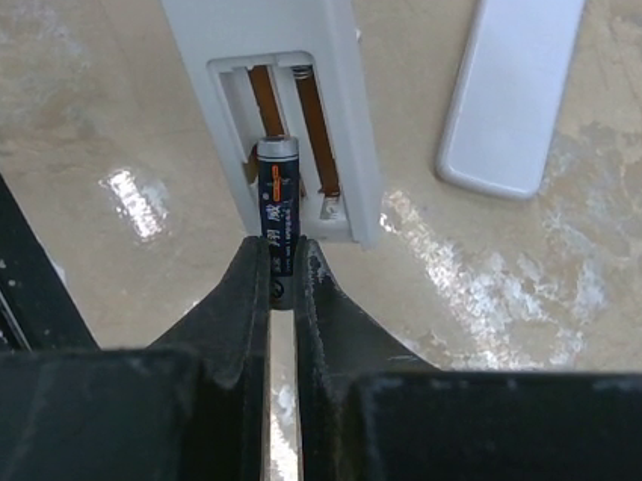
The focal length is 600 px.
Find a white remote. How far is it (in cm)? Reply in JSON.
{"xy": [508, 96], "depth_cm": 30.8}
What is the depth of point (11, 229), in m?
0.34
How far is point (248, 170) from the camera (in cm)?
14.4
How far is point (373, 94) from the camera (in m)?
0.33
